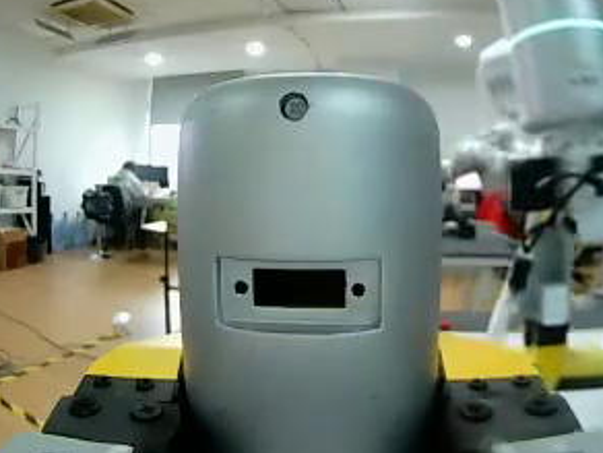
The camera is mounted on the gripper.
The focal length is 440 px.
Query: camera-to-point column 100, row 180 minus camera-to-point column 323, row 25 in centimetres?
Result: That's about 135 centimeters.
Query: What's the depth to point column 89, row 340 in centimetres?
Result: 241 centimeters from the camera.
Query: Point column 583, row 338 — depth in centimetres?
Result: Close to 59 centimeters.
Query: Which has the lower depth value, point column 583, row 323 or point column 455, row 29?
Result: Point column 583, row 323, I think.
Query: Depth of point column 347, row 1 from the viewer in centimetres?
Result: 353 centimeters, roughly.
